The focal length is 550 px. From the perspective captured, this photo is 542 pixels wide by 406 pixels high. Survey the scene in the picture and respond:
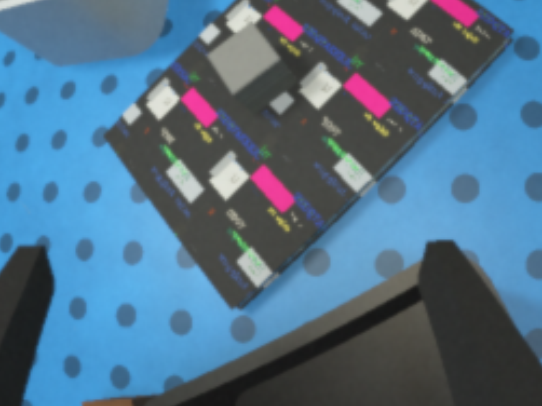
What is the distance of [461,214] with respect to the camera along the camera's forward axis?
250mm

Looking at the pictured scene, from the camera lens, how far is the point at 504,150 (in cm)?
24.8

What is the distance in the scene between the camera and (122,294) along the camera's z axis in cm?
30.4

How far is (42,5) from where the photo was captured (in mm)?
276

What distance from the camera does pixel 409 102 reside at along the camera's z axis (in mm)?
258

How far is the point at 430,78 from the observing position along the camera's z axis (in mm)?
257

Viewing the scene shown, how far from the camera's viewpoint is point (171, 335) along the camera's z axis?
288 mm

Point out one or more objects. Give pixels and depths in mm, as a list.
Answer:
- block (251, 68): 259 mm
- book (322, 132): 271 mm

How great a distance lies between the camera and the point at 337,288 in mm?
263
